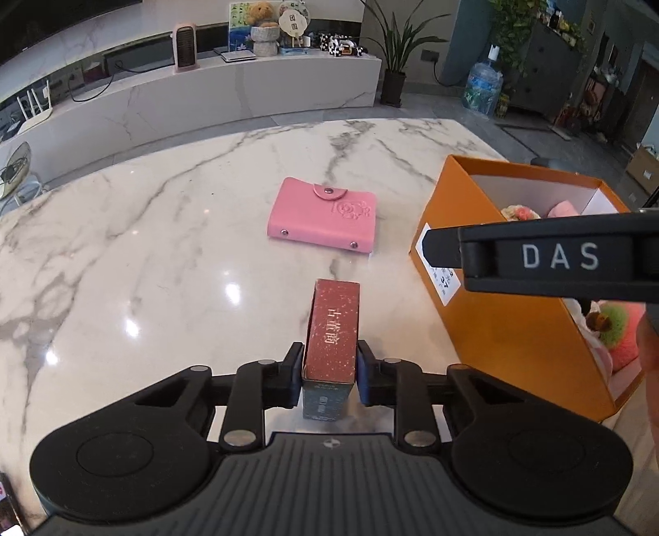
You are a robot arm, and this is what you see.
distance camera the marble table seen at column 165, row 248 28.1 cm.
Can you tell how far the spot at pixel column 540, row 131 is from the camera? 211.0 cm.
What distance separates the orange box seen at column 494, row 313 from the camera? 19.5 cm.
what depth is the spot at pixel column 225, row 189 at 34.6 cm.
